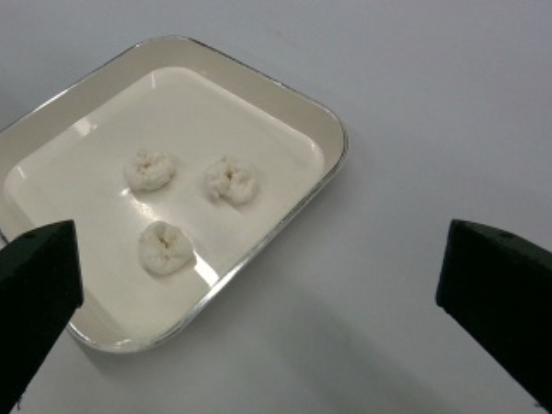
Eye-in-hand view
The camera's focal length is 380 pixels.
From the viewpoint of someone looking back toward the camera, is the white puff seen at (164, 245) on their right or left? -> right
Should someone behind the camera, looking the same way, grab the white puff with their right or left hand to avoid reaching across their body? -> left
